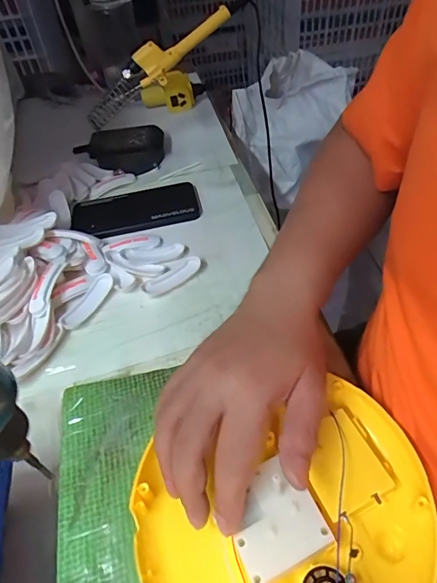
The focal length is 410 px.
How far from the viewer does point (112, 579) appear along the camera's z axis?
27.6cm

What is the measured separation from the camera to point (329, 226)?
353 millimetres

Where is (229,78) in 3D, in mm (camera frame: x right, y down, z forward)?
(63, -1198, 2259)

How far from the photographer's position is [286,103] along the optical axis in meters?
0.76

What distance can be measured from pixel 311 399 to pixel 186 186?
0.38 metres

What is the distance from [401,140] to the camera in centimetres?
31.5

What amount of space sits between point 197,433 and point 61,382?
188 millimetres

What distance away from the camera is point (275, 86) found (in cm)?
84.3

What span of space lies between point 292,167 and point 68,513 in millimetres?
672

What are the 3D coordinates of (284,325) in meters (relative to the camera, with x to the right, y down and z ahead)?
(0.046, 0.023, 0.285)

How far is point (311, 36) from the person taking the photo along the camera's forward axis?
5.131ft

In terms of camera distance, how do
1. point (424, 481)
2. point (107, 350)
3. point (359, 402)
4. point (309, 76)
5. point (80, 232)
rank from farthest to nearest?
1. point (309, 76)
2. point (80, 232)
3. point (107, 350)
4. point (359, 402)
5. point (424, 481)

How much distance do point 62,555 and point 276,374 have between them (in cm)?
18.6

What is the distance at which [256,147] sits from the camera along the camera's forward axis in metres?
0.77

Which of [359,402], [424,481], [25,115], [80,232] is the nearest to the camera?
[424,481]

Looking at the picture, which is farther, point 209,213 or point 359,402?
point 209,213

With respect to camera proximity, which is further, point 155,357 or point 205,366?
point 155,357

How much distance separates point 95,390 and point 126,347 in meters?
0.06

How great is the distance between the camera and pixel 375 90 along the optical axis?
13.16 inches

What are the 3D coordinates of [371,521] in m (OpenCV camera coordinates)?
(0.098, 0.146, 0.269)

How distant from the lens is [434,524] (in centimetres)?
25.1

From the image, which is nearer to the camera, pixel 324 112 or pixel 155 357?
pixel 155 357

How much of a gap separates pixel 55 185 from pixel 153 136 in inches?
6.24
